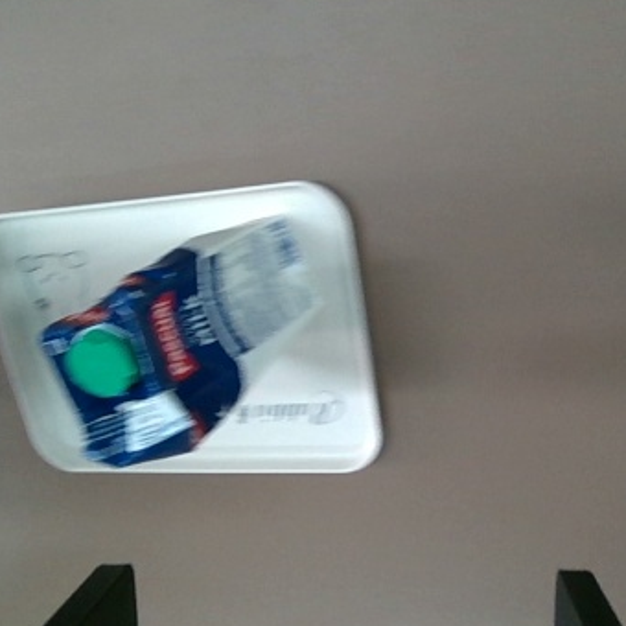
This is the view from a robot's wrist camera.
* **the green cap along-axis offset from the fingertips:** 8 in
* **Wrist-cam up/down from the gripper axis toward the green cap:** Up
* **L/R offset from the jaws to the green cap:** Left 5 in
